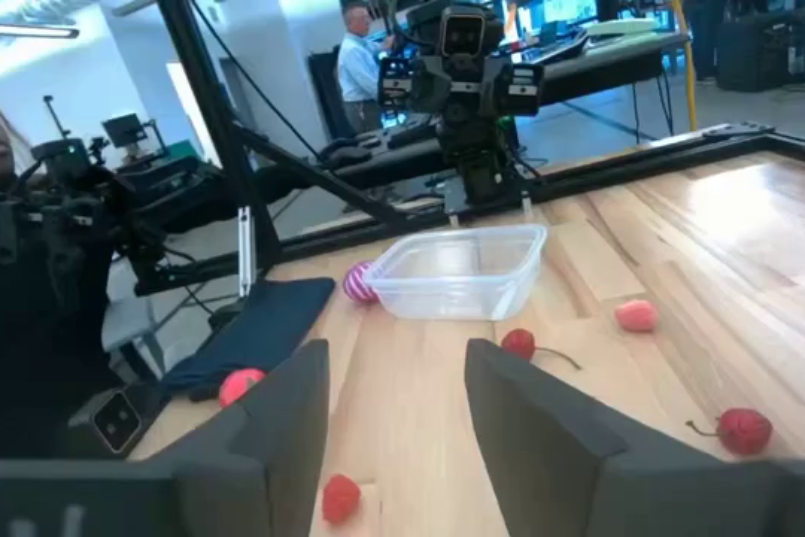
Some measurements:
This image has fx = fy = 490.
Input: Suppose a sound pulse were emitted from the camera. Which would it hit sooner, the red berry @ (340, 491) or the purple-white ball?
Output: the red berry
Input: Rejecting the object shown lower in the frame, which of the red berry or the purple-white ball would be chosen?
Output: the purple-white ball
